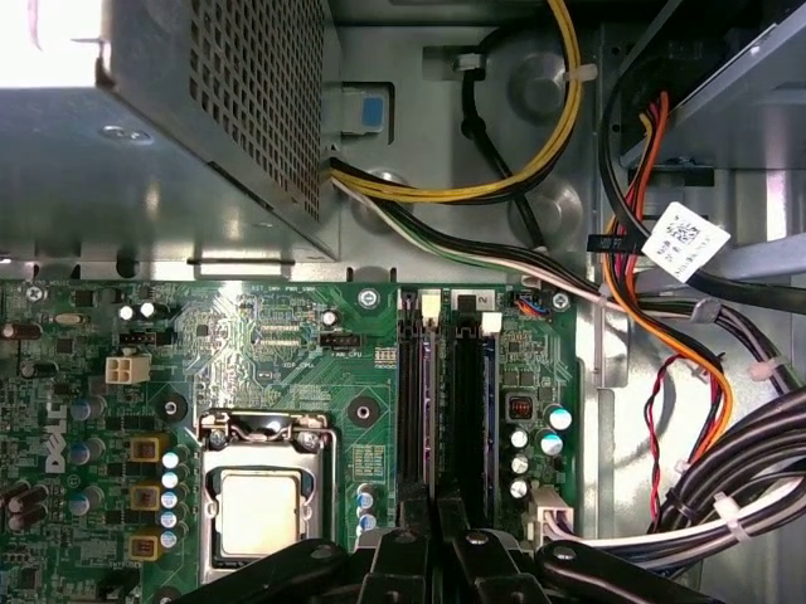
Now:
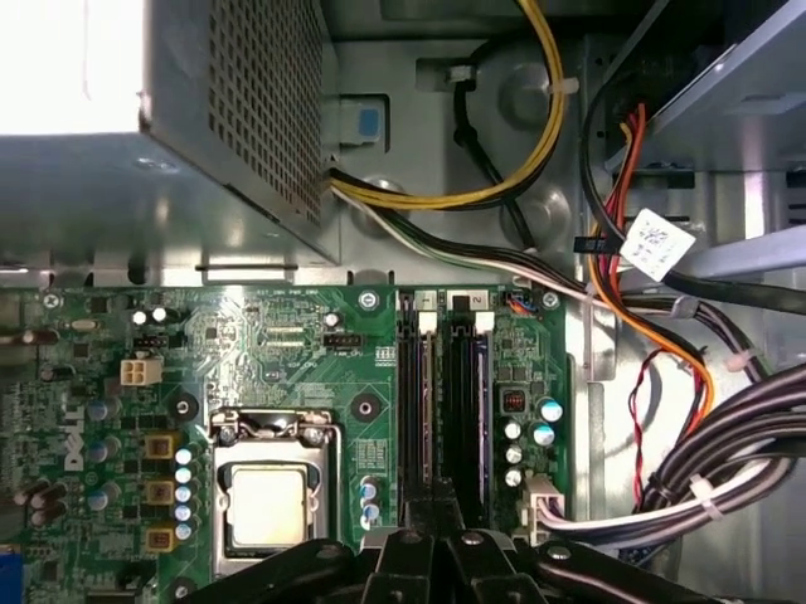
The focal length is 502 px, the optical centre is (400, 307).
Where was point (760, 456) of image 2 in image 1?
[789, 474]
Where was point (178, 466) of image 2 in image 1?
[164, 470]
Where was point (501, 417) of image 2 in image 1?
[507, 424]
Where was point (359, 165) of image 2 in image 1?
[361, 156]
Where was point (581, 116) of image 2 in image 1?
[595, 108]
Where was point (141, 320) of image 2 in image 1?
[128, 315]
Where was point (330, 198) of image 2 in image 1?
[330, 189]
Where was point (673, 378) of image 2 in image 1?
[688, 386]
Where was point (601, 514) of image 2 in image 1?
[609, 528]
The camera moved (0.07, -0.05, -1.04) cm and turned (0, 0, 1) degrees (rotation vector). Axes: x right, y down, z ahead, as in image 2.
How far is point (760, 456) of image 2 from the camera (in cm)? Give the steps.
In image 1: (789, 474)
Lens distortion: small
Corrected for the turn = (789, 474) rotated by (0, 0, -1) degrees = (792, 467)
Shift in x = 792 − 760 = 32 px
Pixels from centre = 792 − 400 = 392 px
Depth = (focal length × move right − pixels from centre × move ahead) ÷ shift = (502 × 0.07 − 392 × (-1.04)) ÷ 32 = (35.14 − (-407.68)) ÷ 32 = 442.82 ÷ 32 = 13.8 cm
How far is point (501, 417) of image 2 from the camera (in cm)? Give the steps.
In image 1: (507, 424)
Lens distortion: small
Corrected for the turn = (507, 424) rotated by (0, 0, -1) degrees = (509, 422)
Shift in x = 509 − 501 = 8 px, too small to triangulate
Estimated depth ≈ 19.1 cm
